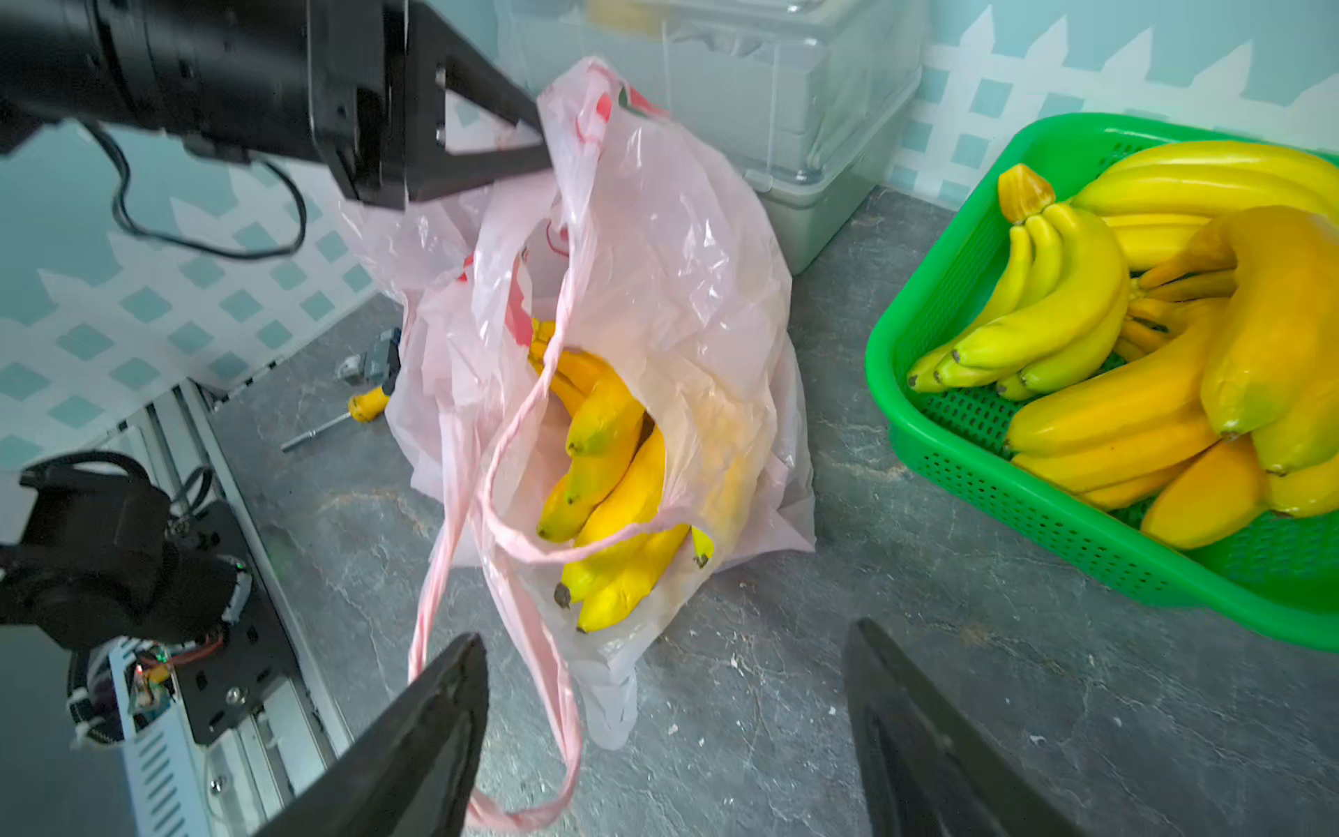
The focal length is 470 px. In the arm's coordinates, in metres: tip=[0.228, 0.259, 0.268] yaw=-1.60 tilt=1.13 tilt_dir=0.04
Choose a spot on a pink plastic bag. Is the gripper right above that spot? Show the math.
Pink plastic bag: pixel (676, 286)
Where the gripper would land: (717, 759)
Error right in the image: about 0.000 m
Error up in the image: about 0.182 m
Image right, in the arm's axes = (cos(yaw), sin(yaw)) = (cos(-1.60), sin(-1.60)) = (-0.029, -1.000)
Image up, in the arm's axes = (-sin(yaw), cos(yaw)) = (1.000, -0.029)
Move = error right * image right + error up * image up = 0.000 * (-0.029, -1.000) + 0.182 * (1.000, -0.029) = (0.182, -0.005) m
Target = tip + move = (0.228, 0.259) + (0.182, -0.005) = (0.410, 0.254) m
Distance to move = sqrt(0.182^2 + (-0.005)^2) = 0.182 m
Lined up (within 0.02 m)? 0.182 >= 0.02, so no
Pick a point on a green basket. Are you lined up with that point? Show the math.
Green basket: pixel (936, 303)
Where the gripper would land: (717, 759)
Error right in the image: about 0.193 m
Error up in the image: about 0.268 m
Image right, in the arm's axes = (cos(yaw), sin(yaw)) = (cos(-1.60), sin(-1.60)) = (-0.029, -1.000)
Image up, in the arm's axes = (-sin(yaw), cos(yaw)) = (1.000, -0.029)
Move = error right * image right + error up * image up = 0.193 * (-0.029, -1.000) + 0.268 * (1.000, -0.029) = (0.262, -0.201) m
Target = tip + move = (0.228, 0.259) + (0.262, -0.201) = (0.490, 0.058) m
Distance to move = sqrt(0.262^2 + (-0.201)^2) = 0.330 m
Lined up (within 0.02 m)? 0.330 >= 0.02, so no
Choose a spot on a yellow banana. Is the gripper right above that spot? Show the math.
Yellow banana: pixel (1015, 280)
Where the gripper would land: (717, 759)
Error right in the image: about 0.272 m
Error up in the image: about 0.302 m
Image right, in the arm's axes = (cos(yaw), sin(yaw)) = (cos(-1.60), sin(-1.60)) = (-0.029, -1.000)
Image up, in the arm's axes = (-sin(yaw), cos(yaw)) = (1.000, -0.029)
Move = error right * image right + error up * image up = 0.272 * (-0.029, -1.000) + 0.302 * (1.000, -0.029) = (0.294, -0.281) m
Target = tip + move = (0.228, 0.259) + (0.294, -0.281) = (0.522, -0.022) m
Distance to move = sqrt(0.294^2 + (-0.281)^2) = 0.407 m
Lined up (within 0.02 m)? 0.407 >= 0.02, so no
